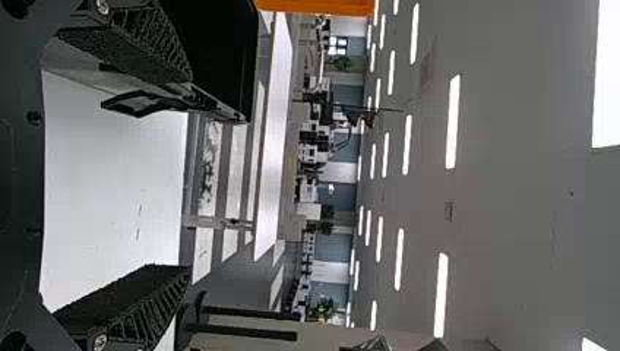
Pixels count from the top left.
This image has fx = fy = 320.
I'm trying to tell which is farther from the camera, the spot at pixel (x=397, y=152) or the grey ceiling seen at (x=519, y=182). spot at pixel (x=397, y=152)
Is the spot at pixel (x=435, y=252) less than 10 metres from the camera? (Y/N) Y
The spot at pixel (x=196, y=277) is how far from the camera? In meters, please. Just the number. 2.66
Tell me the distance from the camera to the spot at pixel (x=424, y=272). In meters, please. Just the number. 5.00
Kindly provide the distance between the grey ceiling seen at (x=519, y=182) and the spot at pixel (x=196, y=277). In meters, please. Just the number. 2.91
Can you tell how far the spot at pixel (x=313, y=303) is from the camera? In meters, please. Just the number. 11.82
